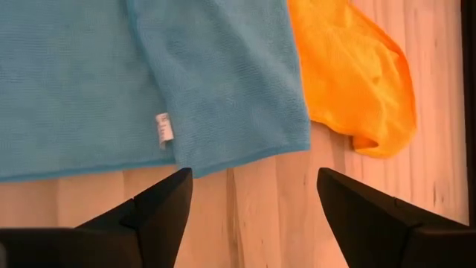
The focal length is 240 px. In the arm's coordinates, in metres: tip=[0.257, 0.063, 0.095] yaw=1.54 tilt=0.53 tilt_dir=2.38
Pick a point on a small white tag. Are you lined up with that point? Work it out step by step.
Small white tag: pixel (164, 127)
Spot straight below the gripper: (206, 160)
Error right in the picture ≈ -0.033 m
Error up in the picture ≈ 0.027 m
Picture right, in the arm's axes = (cos(yaw), sin(yaw)) = (cos(1.54), sin(1.54)) = (0.031, 1.000)
Picture up, in the arm's axes = (-sin(yaw), cos(yaw)) = (-1.000, 0.031)
Move = error right * picture right + error up * picture up = -0.033 * (0.031, 1.000) + 0.027 * (-1.000, 0.031) = (-0.028, -0.032) m
New position = tip + move = (0.257, 0.063) + (-0.028, -0.032) = (0.229, 0.031) m
Length of the move = sqrt((-0.028)^2 + (-0.032)^2) = 0.043 m
Lined up (within 0.02 m)? 0.043 >= 0.02, so no
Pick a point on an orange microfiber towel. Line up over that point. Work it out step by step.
Orange microfiber towel: pixel (354, 65)
Spot straight below the gripper: (206, 160)
Error right in the picture ≈ 0.156 m
Error up in the picture ≈ 0.096 m
Picture right, in the arm's axes = (cos(yaw), sin(yaw)) = (cos(1.54), sin(1.54)) = (0.031, 1.000)
Picture up, in the arm's axes = (-sin(yaw), cos(yaw)) = (-1.000, 0.031)
Move = error right * picture right + error up * picture up = 0.156 * (0.031, 1.000) + 0.096 * (-1.000, 0.031) = (-0.091, 0.159) m
New position = tip + move = (0.257, 0.063) + (-0.091, 0.159) = (0.166, 0.222) m
Length of the move = sqrt((-0.091)^2 + 0.159^2) = 0.183 m
Lined up before moving (within 0.02 m)? 0.183 >= 0.02, so no
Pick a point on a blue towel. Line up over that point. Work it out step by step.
Blue towel: pixel (111, 62)
Spot straight below the gripper: (206, 160)
Error right in the picture ≈ -0.073 m
Error up in the picture ≈ 0.078 m
Picture right, in the arm's axes = (cos(yaw), sin(yaw)) = (cos(1.54), sin(1.54)) = (0.031, 1.000)
Picture up, in the arm's axes = (-sin(yaw), cos(yaw)) = (-1.000, 0.031)
Move = error right * picture right + error up * picture up = -0.073 * (0.031, 1.000) + 0.078 * (-1.000, 0.031) = (-0.080, -0.071) m
New position = tip + move = (0.257, 0.063) + (-0.080, -0.071) = (0.177, -0.008) m
Length of the move = sqrt((-0.080)^2 + (-0.071)^2) = 0.107 m
Lined up before moving (within 0.02 m)? 0.107 >= 0.02, so no
